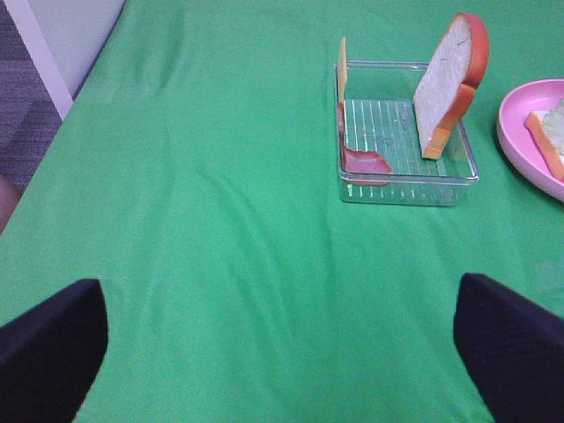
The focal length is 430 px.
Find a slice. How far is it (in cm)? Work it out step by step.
Pixel: (445, 92)
Edge pixels: (420, 142), (481, 20)
Size in the image = √((481 − 420)² + (142 − 20)²) = 136 px
Real size ≈ 13.8 cm
Distance = focal length × real size ÷ size in the image = 430 × 13.8 ÷ 136 = 43.6 cm
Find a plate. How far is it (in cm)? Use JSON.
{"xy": [541, 94], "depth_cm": 55.0}
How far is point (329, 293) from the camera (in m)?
0.391
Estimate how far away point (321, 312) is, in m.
0.380
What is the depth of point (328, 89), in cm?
58.3
